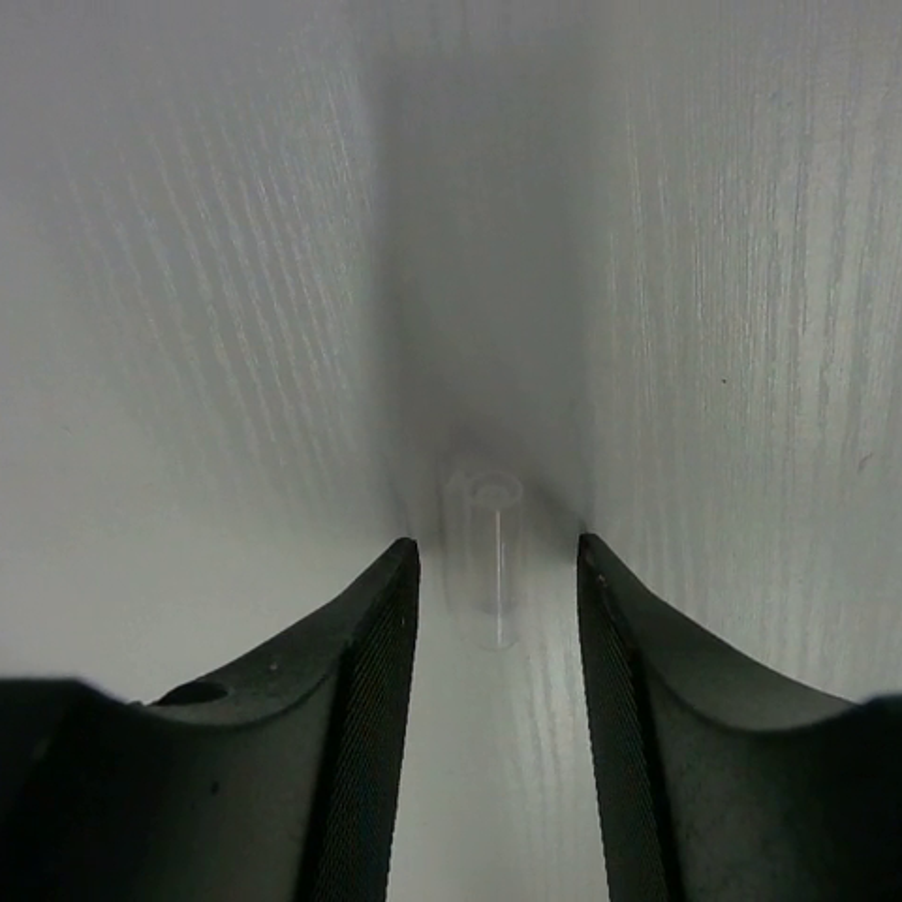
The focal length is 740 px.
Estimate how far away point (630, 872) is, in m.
0.08
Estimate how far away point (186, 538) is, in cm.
15.7
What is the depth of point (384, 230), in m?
0.11
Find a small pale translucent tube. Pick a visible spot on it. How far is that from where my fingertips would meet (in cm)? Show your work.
Where the fingertips would meet: at (492, 546), depth ≈ 14.9 cm
Small pale translucent tube: at (483, 498), depth ≈ 14.4 cm
Ahead = object depth - fingertip depth = 14.4 - 14.9 = -0.5 cm
Right of the fingertips ≈ -0.2 cm
Down from the fingertips ≈ -1.0 cm
Straight-line distance = sqrt(ahead^2 + right^2 + down^2) = sqrt((-0.5)^2 + (-0.2)^2 + (-1.0)^2) = 1.1 cm
